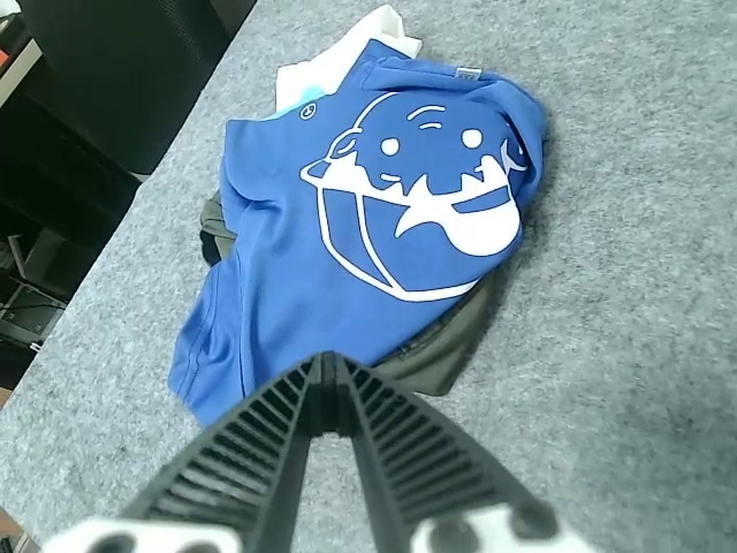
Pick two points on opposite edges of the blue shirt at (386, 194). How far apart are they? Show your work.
True size: about 23.8 cm
Edge pixels: (196, 302), (541, 107)
Size in pixels = sqrt((541 - 196)^2 + (302 - 107)^2) = 396 px
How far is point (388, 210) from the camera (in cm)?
26.5
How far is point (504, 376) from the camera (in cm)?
25.3
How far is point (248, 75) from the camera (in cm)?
50.4
